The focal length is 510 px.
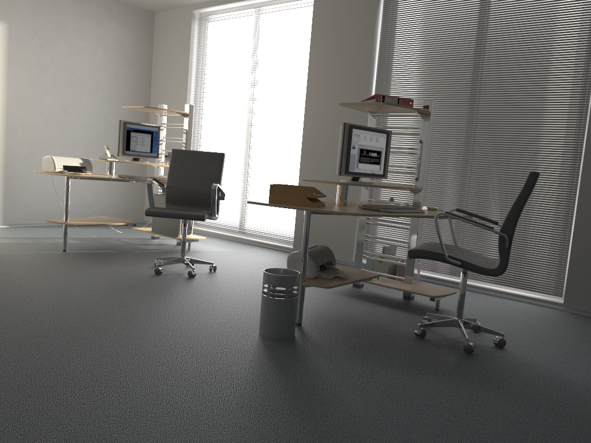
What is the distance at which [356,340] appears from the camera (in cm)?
295

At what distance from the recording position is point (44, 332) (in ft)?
8.73

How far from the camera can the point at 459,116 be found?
470 centimetres

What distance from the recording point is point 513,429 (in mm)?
2026

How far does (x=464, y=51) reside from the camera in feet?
15.3

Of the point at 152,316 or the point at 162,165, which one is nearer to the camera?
the point at 152,316

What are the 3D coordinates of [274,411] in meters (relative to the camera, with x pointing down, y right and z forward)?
(0.75, -0.08, 2.01)

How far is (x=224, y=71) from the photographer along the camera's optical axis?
669cm

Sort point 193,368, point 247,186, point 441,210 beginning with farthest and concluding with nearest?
point 247,186 → point 441,210 → point 193,368

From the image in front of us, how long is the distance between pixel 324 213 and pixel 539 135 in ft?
7.56

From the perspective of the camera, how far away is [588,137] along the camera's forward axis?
4.01 metres

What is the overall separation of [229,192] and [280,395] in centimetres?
458

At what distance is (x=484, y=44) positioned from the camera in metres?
4.54

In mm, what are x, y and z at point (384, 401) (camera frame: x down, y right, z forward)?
(767, 381, 2184)

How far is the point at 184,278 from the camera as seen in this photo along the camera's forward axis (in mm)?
4152

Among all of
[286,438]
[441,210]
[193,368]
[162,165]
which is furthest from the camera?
[162,165]

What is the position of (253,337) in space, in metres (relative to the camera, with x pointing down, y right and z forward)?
(0.65, -0.23, 2.86)

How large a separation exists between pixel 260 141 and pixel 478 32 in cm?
281

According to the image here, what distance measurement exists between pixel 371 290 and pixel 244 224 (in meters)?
2.51

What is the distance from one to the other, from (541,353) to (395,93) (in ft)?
9.74

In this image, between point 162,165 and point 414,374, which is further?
point 162,165

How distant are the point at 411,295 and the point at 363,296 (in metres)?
0.38

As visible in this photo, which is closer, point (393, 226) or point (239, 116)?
point (393, 226)
